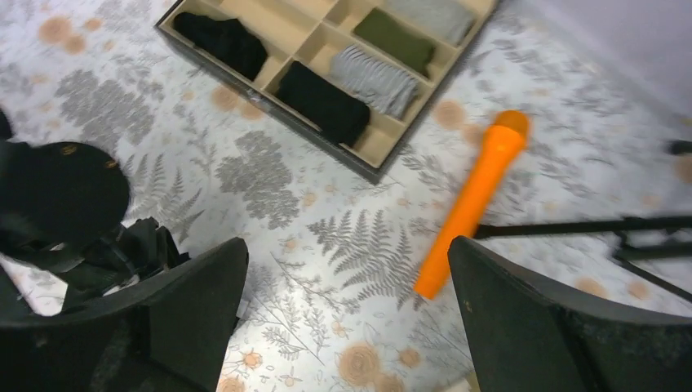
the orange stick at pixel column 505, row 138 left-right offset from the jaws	172 mm to the right
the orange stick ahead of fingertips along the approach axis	218 mm
